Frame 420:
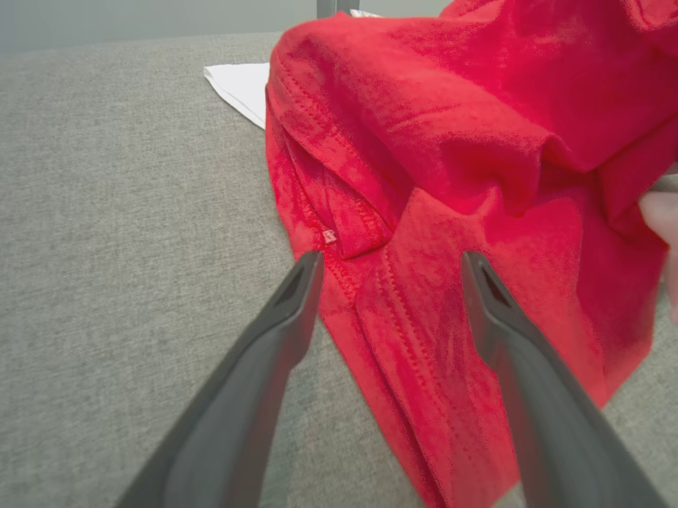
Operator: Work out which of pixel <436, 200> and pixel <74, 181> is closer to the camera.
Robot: pixel <436, 200>
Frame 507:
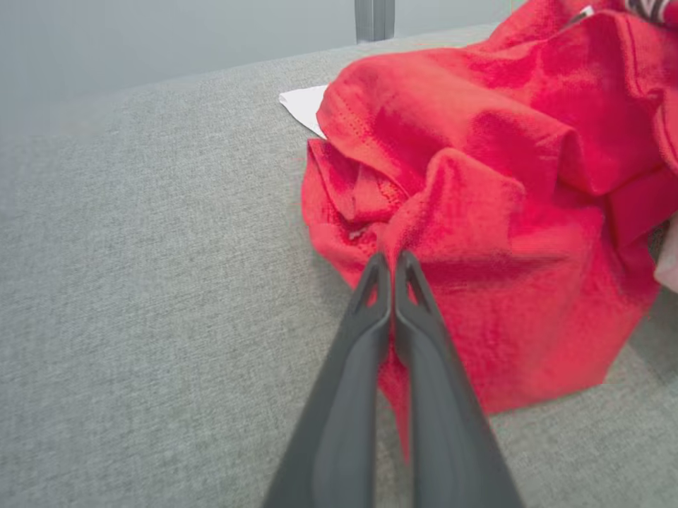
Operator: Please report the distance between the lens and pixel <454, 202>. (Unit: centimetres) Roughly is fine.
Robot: 10 centimetres
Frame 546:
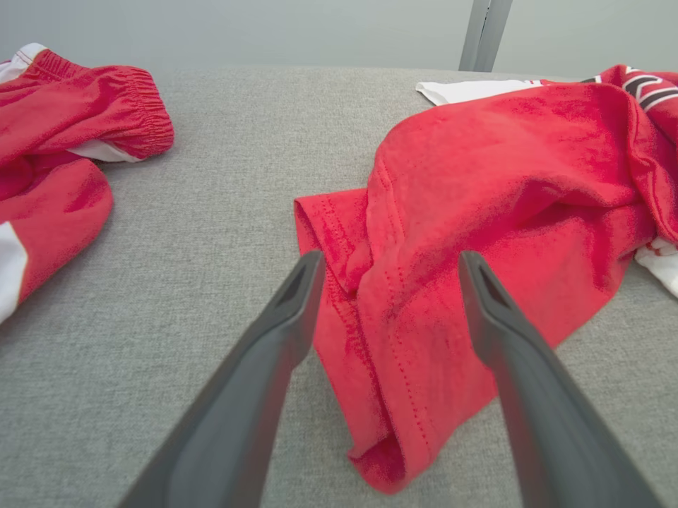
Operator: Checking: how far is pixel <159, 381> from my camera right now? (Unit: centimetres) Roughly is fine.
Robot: 15 centimetres
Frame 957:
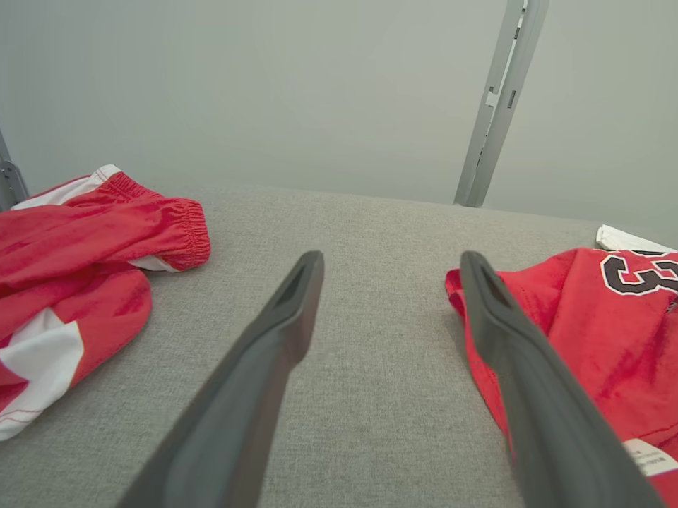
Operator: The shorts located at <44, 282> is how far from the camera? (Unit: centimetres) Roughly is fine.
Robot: 24 centimetres
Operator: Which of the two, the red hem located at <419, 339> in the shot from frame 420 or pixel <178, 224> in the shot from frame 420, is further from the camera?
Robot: pixel <178, 224> in the shot from frame 420
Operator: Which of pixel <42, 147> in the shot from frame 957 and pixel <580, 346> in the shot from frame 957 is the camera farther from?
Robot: pixel <42, 147> in the shot from frame 957
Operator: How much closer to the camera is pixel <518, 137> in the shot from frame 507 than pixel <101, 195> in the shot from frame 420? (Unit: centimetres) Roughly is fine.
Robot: 4 centimetres
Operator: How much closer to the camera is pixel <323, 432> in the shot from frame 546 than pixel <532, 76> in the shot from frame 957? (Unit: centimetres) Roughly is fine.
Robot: 49 centimetres
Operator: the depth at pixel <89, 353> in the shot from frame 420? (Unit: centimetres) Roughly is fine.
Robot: 12 centimetres
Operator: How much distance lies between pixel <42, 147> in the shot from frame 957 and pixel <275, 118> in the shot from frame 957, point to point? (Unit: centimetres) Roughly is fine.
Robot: 48 centimetres
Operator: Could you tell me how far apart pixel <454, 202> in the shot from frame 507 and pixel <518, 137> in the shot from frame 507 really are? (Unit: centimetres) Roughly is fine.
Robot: 4 centimetres
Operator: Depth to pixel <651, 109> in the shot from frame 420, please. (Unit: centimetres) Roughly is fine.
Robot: 10 centimetres
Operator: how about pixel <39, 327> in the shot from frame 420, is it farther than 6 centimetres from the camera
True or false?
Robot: true
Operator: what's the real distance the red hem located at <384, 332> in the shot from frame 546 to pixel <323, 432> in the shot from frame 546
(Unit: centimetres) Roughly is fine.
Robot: 5 centimetres
